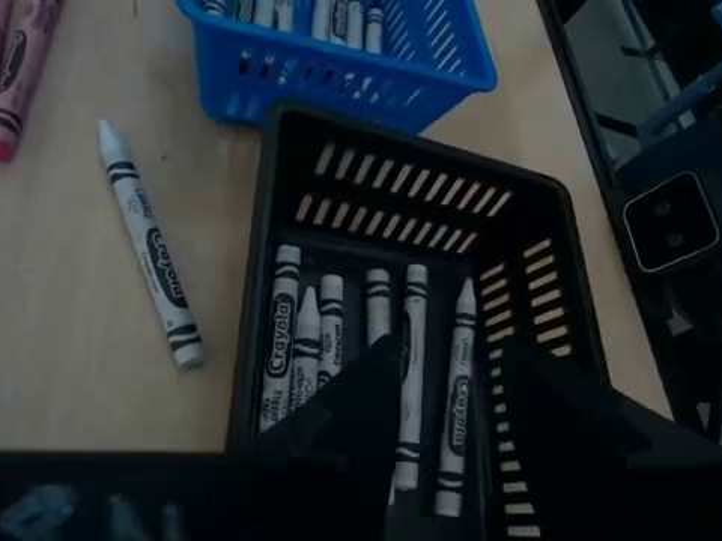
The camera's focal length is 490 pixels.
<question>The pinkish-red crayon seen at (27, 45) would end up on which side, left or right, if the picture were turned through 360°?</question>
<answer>left</answer>
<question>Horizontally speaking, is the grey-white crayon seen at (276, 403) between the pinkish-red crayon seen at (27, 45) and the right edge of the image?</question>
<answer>yes</answer>
